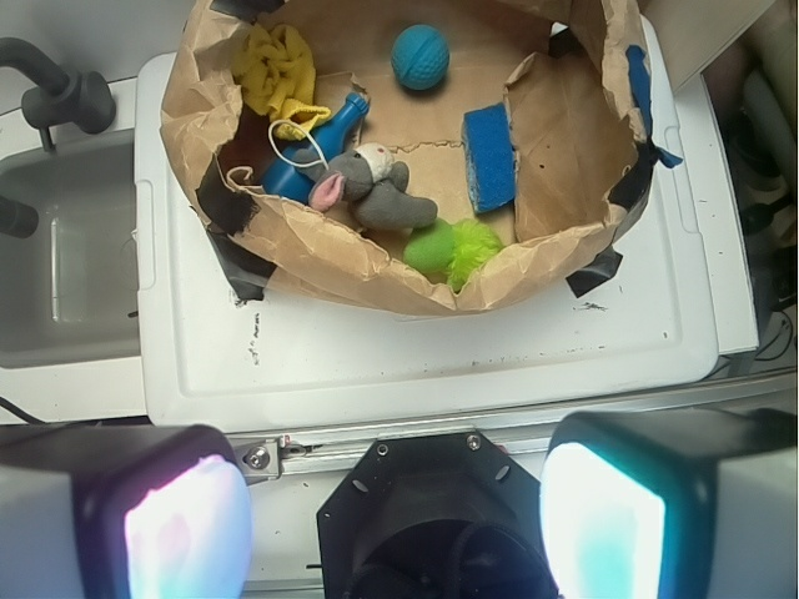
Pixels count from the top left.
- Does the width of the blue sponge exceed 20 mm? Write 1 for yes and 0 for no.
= 1
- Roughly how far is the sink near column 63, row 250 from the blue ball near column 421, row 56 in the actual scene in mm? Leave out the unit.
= 363
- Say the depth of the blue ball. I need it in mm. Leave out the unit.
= 260
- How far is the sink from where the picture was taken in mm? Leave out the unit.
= 373
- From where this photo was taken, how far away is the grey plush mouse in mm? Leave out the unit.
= 229
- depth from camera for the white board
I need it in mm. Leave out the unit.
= 276
